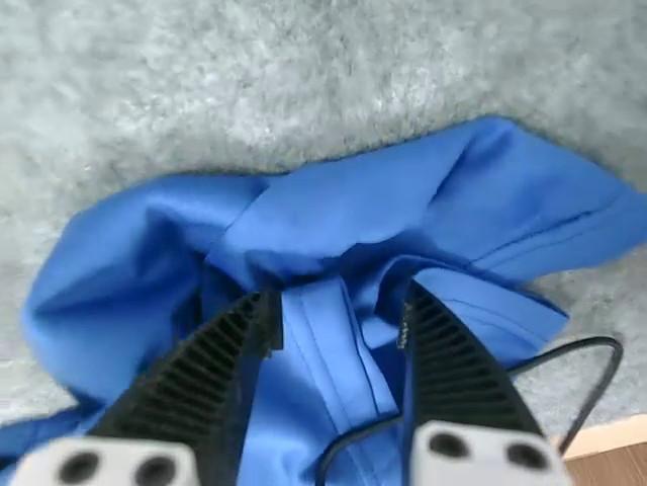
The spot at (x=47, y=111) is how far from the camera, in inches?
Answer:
5.2 in or so.
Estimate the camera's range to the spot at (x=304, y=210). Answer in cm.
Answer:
About 13.4 cm.
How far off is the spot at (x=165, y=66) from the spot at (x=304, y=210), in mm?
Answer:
Looks like 54 mm.
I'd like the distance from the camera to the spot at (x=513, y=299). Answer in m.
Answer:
I'd estimate 0.162 m.
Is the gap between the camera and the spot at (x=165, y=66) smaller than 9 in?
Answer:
Yes.
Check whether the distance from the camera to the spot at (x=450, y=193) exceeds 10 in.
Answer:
No.
